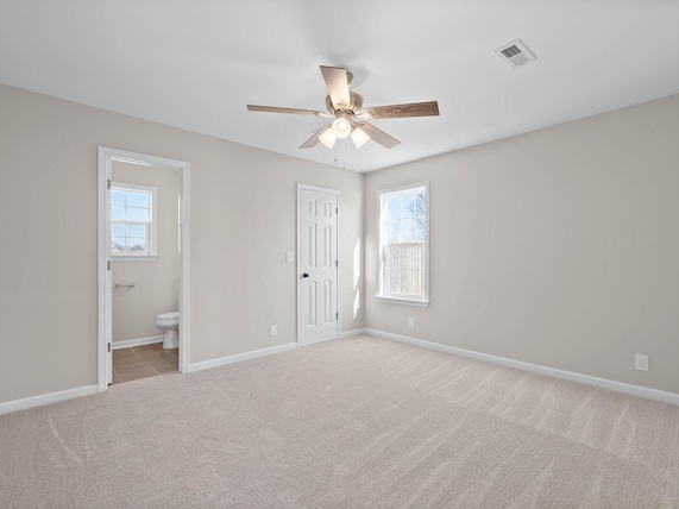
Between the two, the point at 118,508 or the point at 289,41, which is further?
the point at 289,41

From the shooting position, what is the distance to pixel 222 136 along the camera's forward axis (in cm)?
391

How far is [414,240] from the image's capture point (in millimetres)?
4872

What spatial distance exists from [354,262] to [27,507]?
13.7ft

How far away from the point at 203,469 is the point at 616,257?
367cm

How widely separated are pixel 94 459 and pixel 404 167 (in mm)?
4437

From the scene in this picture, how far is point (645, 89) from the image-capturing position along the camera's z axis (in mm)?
2649

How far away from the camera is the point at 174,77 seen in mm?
2669

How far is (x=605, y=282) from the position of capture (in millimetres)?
3075

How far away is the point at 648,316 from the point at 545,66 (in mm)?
2280

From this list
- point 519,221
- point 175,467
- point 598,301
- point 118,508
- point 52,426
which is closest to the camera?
point 118,508

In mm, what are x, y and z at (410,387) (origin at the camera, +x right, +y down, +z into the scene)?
(687, 1263, 3230)

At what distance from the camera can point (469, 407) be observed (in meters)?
2.78

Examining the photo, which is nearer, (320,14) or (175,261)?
(320,14)

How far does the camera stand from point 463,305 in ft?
13.8

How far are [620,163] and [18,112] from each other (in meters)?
5.15

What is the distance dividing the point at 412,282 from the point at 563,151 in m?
2.44

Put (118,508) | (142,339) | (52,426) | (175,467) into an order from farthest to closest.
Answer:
(142,339), (52,426), (175,467), (118,508)

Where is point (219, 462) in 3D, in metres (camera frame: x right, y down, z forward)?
(-0.72, 1.26, 2.11)

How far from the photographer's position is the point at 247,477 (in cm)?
196

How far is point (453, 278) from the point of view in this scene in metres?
4.31

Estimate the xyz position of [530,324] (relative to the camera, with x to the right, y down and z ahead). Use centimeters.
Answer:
(207, 75, 359)
